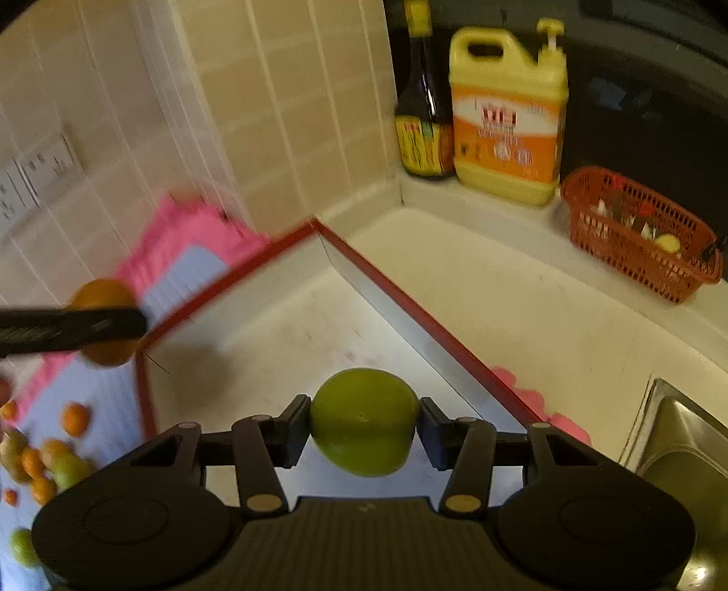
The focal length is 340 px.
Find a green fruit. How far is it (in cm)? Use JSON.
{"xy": [364, 421], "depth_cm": 11.7}
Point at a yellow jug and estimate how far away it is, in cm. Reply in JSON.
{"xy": [505, 114], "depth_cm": 31.4}
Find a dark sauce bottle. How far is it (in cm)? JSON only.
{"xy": [423, 105], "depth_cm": 37.5}
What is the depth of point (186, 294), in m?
0.39
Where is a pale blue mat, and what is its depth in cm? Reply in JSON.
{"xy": [109, 400], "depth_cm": 30.9}
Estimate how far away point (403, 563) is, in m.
0.04
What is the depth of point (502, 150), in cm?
35.1
